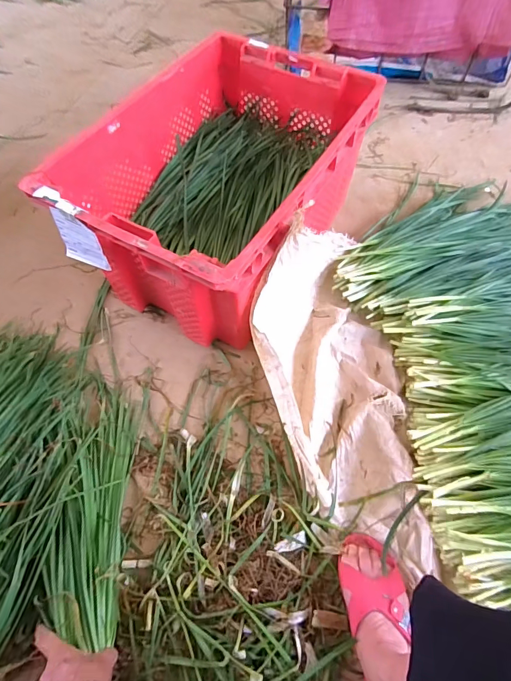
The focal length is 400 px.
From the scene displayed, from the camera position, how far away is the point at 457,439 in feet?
2.216

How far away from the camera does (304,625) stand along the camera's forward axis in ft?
1.957

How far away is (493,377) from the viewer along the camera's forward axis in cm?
73.6

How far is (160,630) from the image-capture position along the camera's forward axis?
61.1cm

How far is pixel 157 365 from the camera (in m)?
0.855

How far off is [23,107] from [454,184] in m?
1.457

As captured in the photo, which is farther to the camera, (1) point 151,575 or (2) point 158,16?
(2) point 158,16

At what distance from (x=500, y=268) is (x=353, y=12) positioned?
35.41 inches

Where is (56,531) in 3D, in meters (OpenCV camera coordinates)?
(-0.322, 0.310, 0.643)

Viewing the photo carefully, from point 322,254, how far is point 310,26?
1.449 metres

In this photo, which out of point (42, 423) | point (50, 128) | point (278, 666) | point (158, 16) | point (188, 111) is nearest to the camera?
point (278, 666)

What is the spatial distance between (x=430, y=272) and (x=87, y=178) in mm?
742

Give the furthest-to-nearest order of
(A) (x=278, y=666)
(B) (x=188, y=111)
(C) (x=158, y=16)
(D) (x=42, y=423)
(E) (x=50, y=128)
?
(C) (x=158, y=16) > (E) (x=50, y=128) > (B) (x=188, y=111) > (D) (x=42, y=423) > (A) (x=278, y=666)

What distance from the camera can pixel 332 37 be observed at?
1.256 m

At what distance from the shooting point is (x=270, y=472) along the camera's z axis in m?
0.730

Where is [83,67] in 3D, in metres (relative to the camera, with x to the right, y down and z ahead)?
(-0.652, -1.031, 1.503)

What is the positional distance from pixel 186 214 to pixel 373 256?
43.8 centimetres

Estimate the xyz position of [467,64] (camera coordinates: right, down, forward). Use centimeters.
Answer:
(74.5, -96.8, 139.5)

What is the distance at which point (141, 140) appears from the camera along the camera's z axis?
85.2 cm

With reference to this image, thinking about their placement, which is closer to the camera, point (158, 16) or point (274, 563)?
point (274, 563)

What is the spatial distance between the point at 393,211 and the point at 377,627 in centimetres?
94.1

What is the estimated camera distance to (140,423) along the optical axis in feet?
2.570

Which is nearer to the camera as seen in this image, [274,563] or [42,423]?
[274,563]
